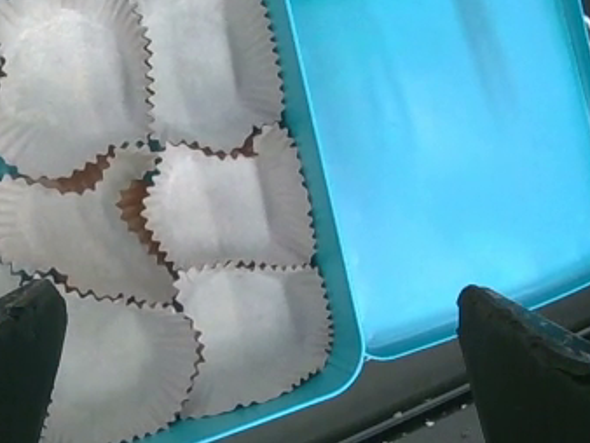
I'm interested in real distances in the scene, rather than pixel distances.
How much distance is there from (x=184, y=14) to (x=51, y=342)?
198mm

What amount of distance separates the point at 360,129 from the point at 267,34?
7.4 cm

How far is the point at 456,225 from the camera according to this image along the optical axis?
358 millimetres

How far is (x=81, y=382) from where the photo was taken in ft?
0.864

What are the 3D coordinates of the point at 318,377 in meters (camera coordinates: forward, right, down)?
(0.295, 0.010, 0.067)

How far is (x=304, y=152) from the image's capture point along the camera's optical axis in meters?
0.286

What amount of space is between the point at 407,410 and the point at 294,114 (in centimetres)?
17.1

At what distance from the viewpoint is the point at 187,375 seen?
0.917ft

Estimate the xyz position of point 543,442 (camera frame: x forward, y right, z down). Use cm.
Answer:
(10.8, 3.9, 3.5)

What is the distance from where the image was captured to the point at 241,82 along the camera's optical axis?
308 millimetres

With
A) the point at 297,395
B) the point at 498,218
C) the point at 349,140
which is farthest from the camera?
the point at 498,218

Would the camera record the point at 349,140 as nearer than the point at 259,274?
No

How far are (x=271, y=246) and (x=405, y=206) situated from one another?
86 millimetres

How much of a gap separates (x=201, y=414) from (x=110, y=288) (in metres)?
0.065

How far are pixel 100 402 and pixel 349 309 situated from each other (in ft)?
0.351

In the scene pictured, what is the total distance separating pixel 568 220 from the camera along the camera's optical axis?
0.384 metres

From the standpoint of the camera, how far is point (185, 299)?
278 mm

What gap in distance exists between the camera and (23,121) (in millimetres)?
265

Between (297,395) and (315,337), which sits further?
(315,337)

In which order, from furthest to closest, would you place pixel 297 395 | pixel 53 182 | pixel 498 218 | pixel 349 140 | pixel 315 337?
pixel 498 218
pixel 349 140
pixel 315 337
pixel 297 395
pixel 53 182

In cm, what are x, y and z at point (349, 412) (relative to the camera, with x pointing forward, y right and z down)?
(34.5, 2.7, 9.6)

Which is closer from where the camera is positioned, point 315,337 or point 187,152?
point 187,152

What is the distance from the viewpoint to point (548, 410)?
4.21 inches
